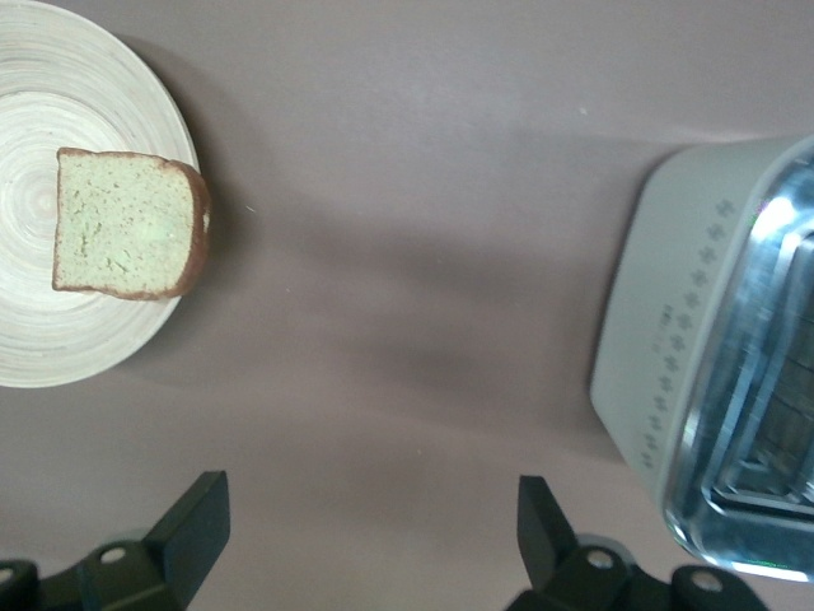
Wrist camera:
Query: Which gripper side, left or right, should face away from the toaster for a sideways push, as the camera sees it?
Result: left
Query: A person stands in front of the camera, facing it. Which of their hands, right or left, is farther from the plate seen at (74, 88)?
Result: left
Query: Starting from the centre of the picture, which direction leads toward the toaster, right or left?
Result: right
